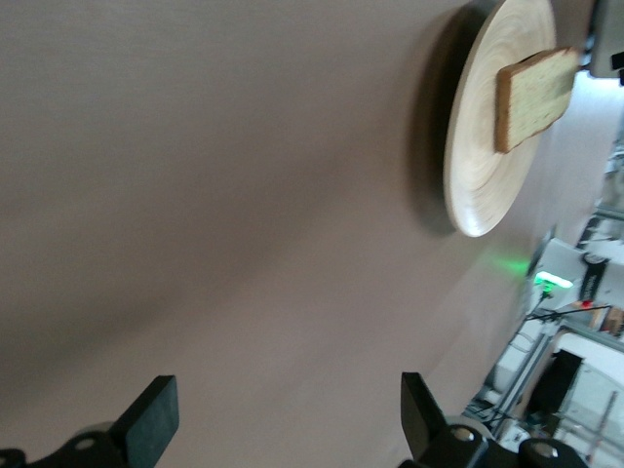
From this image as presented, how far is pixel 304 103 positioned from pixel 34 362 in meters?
0.236

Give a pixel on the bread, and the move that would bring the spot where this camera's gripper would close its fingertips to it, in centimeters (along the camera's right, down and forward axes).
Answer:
[530,96], offset (29.3, -24.9, 32.7)

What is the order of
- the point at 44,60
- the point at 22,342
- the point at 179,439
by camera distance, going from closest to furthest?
the point at 44,60
the point at 22,342
the point at 179,439

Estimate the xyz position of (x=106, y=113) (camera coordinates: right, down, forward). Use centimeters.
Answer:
(-10.8, -6.4, 19.4)

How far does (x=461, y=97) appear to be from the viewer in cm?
36.4

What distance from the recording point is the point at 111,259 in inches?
8.53

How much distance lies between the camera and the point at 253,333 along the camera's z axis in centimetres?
31.7

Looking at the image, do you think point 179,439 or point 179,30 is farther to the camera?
point 179,439

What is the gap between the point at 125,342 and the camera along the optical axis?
0.237 meters

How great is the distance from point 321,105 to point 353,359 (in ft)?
0.962

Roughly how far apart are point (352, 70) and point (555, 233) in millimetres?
1030

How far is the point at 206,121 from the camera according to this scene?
0.765ft

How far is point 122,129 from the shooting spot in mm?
201

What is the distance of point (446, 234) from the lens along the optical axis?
0.534 meters

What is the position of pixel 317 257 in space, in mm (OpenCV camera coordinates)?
(2, 18, 348)

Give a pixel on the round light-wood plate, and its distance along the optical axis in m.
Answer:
(483,166), 0.525 m

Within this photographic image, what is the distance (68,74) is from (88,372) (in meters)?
0.167

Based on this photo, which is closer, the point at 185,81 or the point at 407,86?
the point at 185,81

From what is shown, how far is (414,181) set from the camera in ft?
1.420
